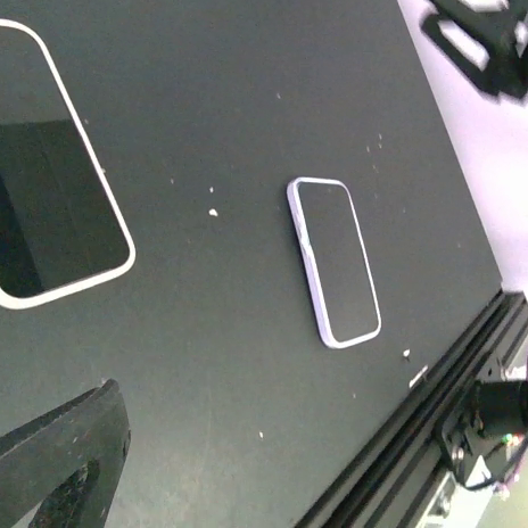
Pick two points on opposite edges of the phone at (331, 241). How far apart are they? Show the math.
Real size ~ 15.4 cm
Opposite edges: (316, 177), (355, 343)
Size in the image = sqrt((355 - 316)**2 + (343 - 177)**2) = 171 px
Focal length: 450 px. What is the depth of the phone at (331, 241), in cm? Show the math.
Distance from the camera = focal length * real size / size in the image = 450 * 15.4 / 171 = 40.5 cm
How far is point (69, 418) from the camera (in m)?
0.076
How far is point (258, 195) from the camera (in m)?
0.367
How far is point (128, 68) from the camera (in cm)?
30.5
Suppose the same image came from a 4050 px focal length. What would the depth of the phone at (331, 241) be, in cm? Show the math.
Distance from the camera = focal length * real size / size in the image = 4050 * 15.4 / 171 = 364.7 cm
